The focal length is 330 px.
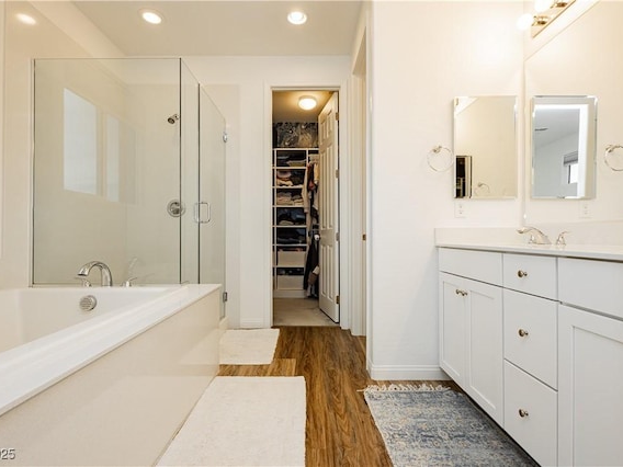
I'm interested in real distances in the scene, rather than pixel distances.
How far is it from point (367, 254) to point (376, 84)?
107cm

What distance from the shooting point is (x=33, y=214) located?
2.00m

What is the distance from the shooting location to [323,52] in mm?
3026

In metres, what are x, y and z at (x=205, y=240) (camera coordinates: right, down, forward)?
(-0.89, 0.06, 2.75)

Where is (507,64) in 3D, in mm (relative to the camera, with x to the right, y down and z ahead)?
(1232, -1068, 2104)

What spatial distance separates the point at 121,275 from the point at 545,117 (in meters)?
3.02

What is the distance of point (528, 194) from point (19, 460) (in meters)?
2.50

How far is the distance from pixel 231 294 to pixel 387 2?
101 inches

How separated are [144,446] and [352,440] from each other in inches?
32.2

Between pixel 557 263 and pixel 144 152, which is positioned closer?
pixel 557 263

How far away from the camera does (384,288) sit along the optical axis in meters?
2.04

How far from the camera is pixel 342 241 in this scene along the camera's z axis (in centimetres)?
304

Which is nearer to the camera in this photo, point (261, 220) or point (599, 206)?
point (599, 206)

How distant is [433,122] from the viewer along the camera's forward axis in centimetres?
207

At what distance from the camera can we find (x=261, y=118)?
10.1 feet

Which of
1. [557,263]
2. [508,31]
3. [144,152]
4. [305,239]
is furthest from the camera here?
[305,239]

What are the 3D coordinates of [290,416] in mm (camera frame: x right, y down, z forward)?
(-103, 871, 1569)

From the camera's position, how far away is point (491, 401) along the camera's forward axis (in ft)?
4.57

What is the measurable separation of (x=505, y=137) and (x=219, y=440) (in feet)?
7.55

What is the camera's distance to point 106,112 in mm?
2467

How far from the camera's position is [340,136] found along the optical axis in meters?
3.07

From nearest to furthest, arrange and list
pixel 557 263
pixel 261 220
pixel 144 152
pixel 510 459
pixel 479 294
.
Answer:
pixel 557 263 < pixel 510 459 < pixel 479 294 < pixel 144 152 < pixel 261 220
